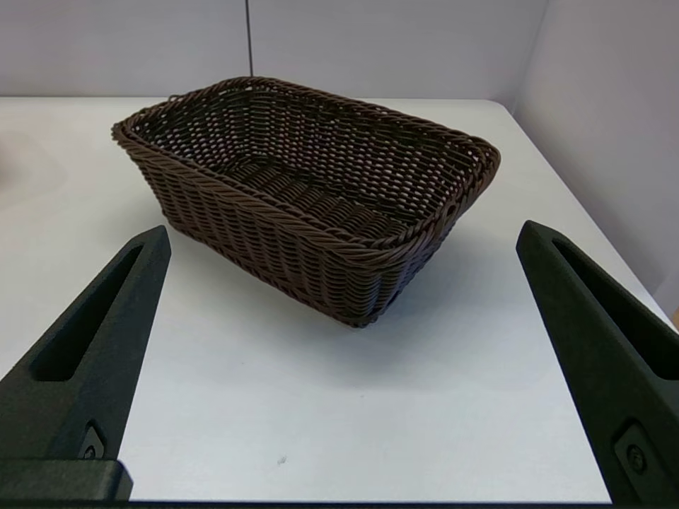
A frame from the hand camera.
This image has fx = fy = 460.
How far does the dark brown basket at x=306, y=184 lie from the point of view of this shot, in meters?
Looks like 0.487 m.
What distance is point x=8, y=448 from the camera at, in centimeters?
6.0 cm.
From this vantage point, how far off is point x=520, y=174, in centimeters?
54.6 cm or so.
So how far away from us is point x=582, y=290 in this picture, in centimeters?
It's about 9.8 cm away.
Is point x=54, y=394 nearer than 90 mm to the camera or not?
Yes
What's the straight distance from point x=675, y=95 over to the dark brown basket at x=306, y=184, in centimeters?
roughly 33.3 cm
